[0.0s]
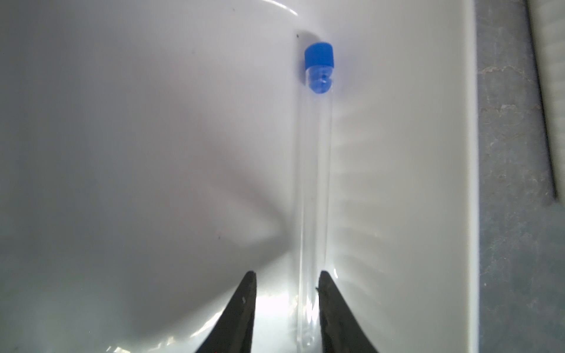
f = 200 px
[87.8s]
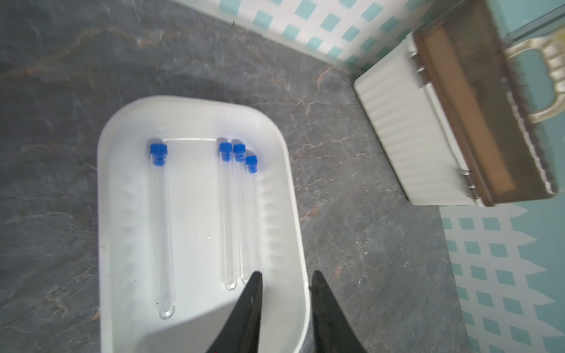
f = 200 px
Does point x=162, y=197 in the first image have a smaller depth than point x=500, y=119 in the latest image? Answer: Yep
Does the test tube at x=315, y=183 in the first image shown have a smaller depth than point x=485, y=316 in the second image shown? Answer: Yep
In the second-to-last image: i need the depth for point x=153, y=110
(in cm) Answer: Approximately 8.2 centimeters
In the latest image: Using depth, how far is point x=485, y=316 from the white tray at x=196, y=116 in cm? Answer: Approximately 79.9 centimeters
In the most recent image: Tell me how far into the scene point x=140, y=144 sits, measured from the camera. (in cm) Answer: Approximately 19.8 centimeters
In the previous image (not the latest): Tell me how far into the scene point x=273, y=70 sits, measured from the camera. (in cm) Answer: Approximately 10.1 centimeters
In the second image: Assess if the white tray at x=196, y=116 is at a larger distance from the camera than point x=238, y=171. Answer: Nope
